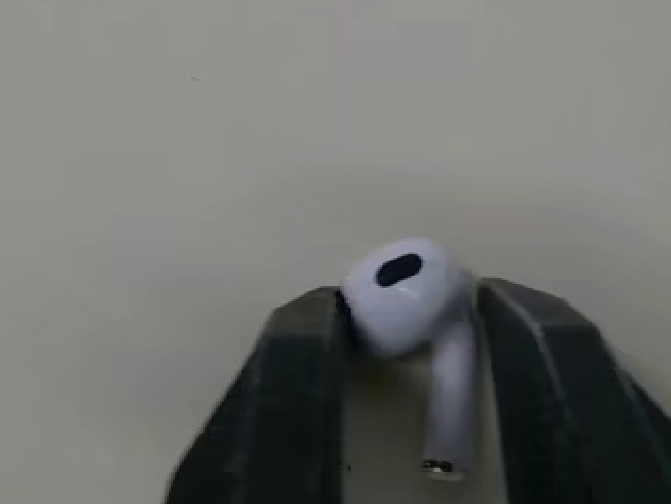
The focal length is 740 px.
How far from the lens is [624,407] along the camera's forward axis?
2.66 inches

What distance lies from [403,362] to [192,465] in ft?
0.13

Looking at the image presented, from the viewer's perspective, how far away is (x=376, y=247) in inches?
4.02

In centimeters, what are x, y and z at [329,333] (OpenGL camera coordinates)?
(-0.1, -0.9, -7.8)

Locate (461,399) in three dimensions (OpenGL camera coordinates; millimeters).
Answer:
(16, -19, -93)

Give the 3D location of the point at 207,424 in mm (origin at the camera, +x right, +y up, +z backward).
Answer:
(-12, -16, -71)

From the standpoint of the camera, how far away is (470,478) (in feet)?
0.31

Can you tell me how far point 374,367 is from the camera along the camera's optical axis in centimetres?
9.7

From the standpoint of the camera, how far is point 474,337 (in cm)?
9.5

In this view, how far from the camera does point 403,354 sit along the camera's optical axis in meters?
0.09

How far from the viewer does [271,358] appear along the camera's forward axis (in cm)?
7.5

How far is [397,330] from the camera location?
9.1cm

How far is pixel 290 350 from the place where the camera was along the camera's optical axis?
2.96 inches
